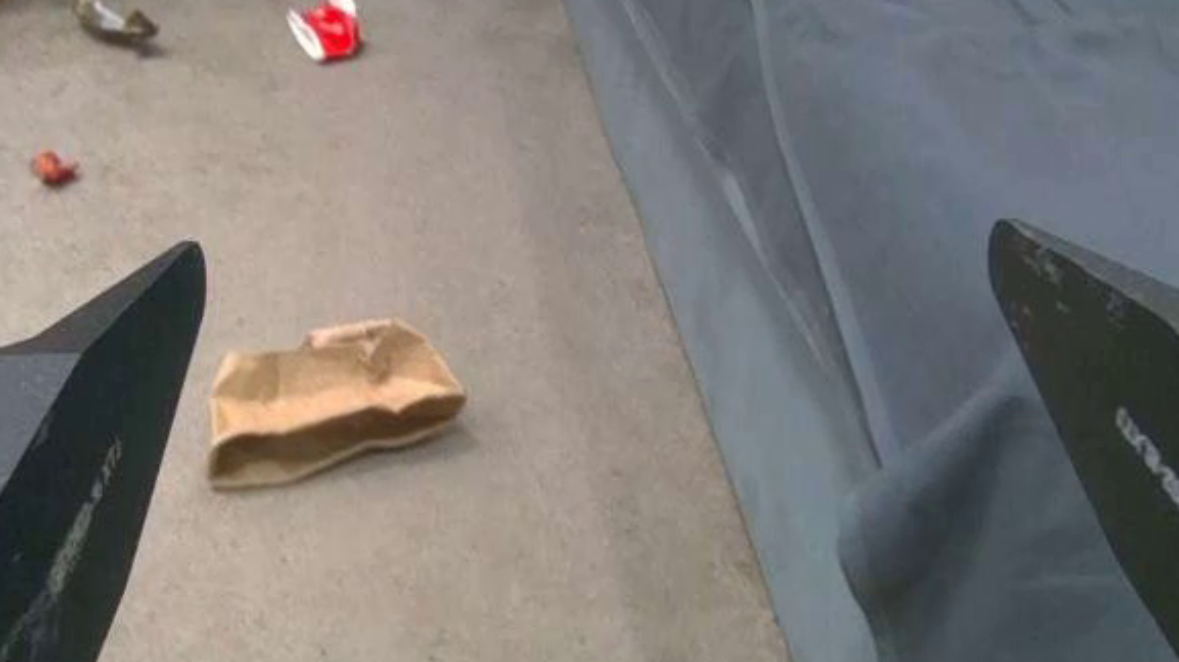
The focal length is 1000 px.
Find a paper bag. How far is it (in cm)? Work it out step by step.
Location: (329, 397)
Edge pixels: (209, 433), (448, 367)
Apparent span = √((448 − 209)² + (433 − 367)²) = 248 px
True span ≈ 20.3 cm
Depth = focal length × true span / apparent span = 1000 × 20.3 / 248 = 81.9 cm
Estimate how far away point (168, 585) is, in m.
0.72
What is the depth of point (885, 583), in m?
0.48
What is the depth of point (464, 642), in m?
0.72
